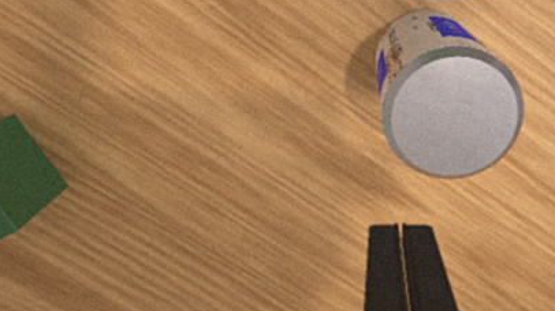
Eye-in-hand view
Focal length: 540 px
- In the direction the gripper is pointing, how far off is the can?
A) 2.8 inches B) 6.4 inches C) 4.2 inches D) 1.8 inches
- C)
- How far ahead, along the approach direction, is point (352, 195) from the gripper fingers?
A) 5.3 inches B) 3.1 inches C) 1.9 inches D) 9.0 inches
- D)
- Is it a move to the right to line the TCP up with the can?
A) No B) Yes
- B)
